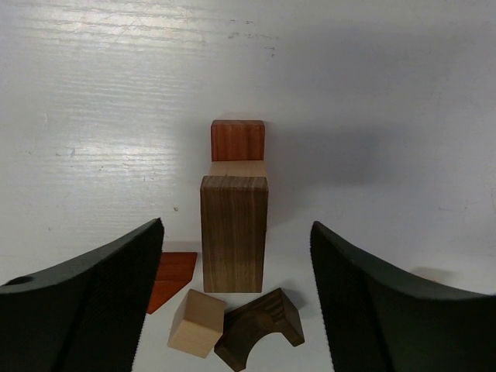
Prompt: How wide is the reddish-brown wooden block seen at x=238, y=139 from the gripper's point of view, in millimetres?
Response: ~30 mm.

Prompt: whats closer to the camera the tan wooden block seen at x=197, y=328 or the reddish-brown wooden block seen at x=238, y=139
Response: The reddish-brown wooden block.

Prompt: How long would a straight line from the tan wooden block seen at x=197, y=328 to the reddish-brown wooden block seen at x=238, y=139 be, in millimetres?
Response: ~131 mm.

